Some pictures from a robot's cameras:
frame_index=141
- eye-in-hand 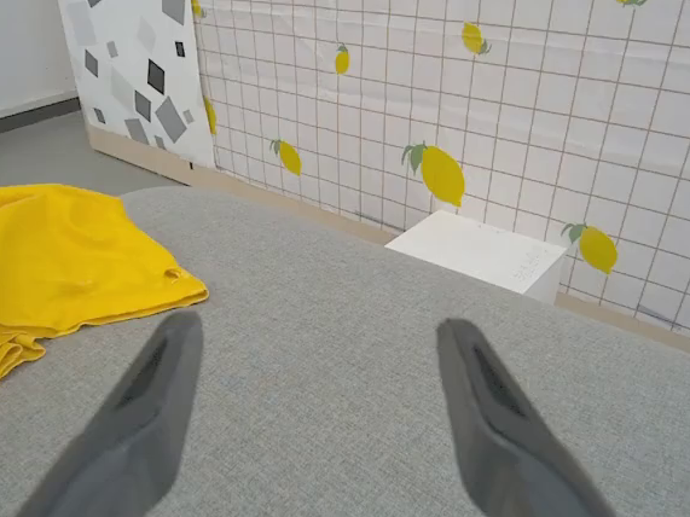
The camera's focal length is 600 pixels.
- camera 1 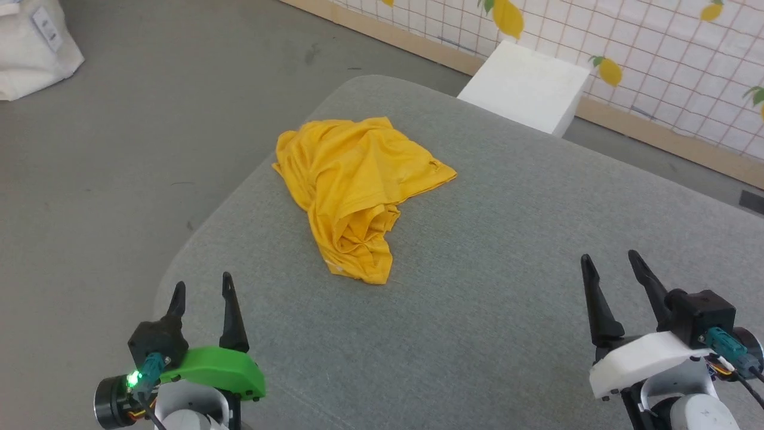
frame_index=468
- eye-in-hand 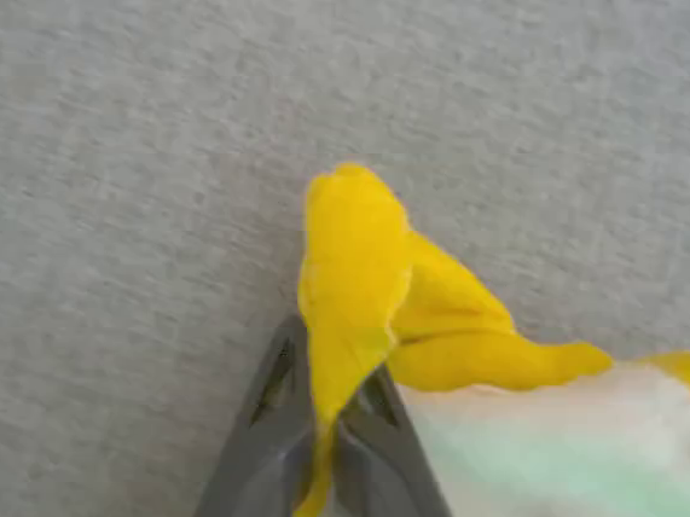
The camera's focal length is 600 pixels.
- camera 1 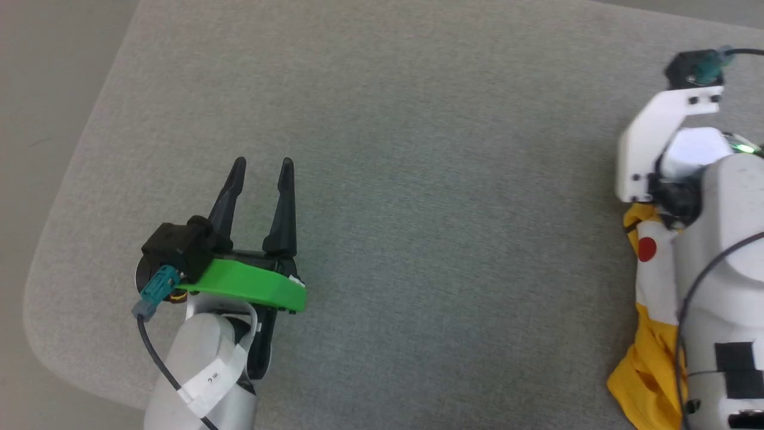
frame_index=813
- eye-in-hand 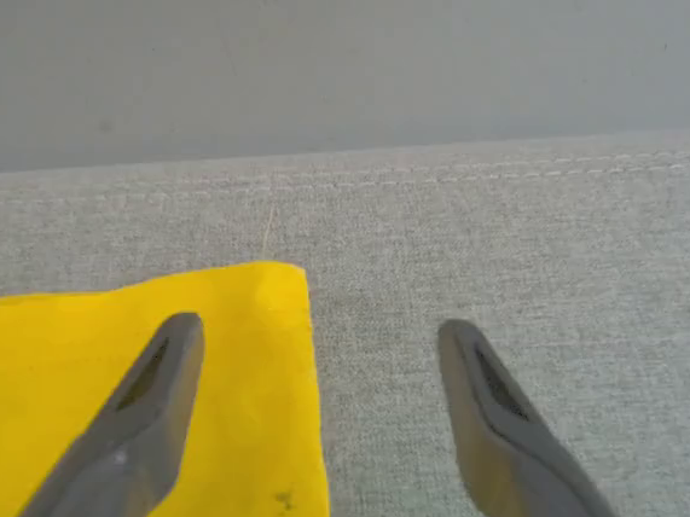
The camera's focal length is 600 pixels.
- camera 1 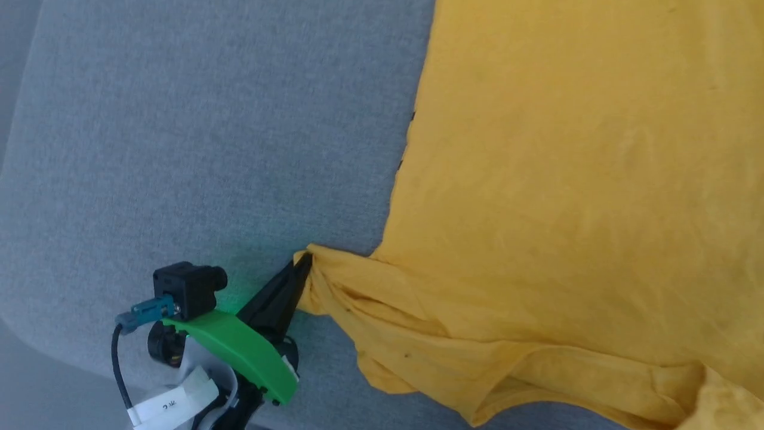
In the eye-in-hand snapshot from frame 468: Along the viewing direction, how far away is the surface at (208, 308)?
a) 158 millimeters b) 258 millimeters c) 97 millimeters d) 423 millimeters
c
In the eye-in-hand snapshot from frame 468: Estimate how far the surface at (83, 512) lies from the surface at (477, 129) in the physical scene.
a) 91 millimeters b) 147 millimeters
a
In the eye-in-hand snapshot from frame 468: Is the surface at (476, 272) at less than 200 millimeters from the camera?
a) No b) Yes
b
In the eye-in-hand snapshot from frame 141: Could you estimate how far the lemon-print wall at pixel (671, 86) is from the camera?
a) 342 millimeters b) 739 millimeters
b
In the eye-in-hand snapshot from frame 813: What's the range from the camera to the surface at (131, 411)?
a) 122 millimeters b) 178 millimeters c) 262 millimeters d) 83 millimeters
d
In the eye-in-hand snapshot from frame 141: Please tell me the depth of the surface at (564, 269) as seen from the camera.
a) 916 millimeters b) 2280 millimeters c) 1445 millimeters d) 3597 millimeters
a
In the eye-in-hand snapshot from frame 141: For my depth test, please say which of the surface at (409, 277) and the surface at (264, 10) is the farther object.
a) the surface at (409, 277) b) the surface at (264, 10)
b
